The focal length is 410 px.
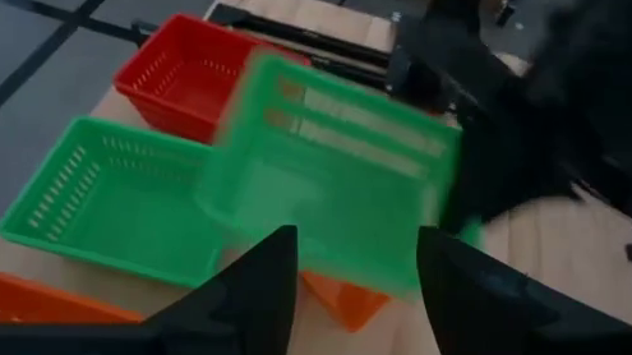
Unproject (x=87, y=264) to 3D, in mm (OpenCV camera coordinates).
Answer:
(-268, 103, 489)

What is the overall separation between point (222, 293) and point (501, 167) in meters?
0.196

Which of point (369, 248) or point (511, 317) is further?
point (369, 248)

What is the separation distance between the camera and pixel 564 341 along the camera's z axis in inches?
2.12

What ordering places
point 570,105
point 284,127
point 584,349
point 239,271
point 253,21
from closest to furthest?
point 584,349
point 239,271
point 570,105
point 284,127
point 253,21

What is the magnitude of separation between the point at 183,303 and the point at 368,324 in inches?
18.13

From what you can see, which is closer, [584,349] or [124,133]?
[584,349]

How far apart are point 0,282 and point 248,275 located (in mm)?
285

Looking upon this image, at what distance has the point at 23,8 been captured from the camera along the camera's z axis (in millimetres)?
1852

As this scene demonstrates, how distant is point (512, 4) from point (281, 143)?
94.51 inches

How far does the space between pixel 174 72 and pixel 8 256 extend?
28.6 centimetres

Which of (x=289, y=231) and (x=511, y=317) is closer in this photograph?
(x=511, y=317)

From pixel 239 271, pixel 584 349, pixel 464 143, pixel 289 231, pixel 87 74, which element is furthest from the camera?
pixel 87 74

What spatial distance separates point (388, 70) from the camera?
2.320ft

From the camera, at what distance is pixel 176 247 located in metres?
0.364

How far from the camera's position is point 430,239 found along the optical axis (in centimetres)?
9.9

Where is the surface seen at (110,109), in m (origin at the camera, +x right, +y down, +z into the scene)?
(-0.215, -0.071, 0.436)

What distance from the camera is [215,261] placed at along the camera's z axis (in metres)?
0.305

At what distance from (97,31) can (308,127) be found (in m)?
1.937

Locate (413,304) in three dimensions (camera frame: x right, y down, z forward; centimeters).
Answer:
(12.1, 15.8, 51.1)

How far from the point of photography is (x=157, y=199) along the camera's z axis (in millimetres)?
387

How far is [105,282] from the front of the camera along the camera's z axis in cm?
48.1

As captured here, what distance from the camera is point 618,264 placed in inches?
22.74
